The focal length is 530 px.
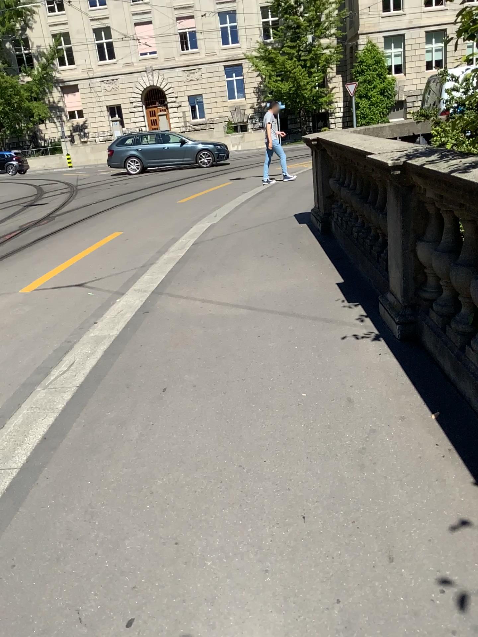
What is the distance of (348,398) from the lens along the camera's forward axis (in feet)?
8.73

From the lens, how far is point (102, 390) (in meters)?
3.07

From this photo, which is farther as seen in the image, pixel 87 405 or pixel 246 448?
pixel 87 405

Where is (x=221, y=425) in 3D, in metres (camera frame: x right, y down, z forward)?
(-0.09, 0.53, 2.59)

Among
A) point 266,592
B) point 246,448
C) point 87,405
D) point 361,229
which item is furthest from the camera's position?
point 361,229

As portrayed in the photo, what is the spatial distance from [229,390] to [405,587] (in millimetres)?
1471

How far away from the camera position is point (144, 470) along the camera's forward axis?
2.34 meters

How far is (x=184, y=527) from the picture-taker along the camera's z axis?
197 cm

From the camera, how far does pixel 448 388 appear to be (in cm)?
261

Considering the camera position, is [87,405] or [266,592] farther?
[87,405]

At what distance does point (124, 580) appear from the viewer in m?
1.79

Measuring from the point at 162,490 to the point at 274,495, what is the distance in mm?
471

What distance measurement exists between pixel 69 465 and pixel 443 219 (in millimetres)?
2253

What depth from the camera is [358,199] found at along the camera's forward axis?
15.3 ft

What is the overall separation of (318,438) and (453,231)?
1313 millimetres

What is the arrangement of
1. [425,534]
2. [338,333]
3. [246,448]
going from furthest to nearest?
[338,333] → [246,448] → [425,534]

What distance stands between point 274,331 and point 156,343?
0.80m

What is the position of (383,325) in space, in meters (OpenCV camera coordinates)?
(0.90, 0.06, 3.31)

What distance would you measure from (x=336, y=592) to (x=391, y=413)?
3.38 ft

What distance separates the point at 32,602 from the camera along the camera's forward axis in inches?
69.2

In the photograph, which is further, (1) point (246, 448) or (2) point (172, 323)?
(2) point (172, 323)

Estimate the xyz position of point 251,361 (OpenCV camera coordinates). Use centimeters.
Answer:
(7, 27, 322)

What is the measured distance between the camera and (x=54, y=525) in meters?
2.09
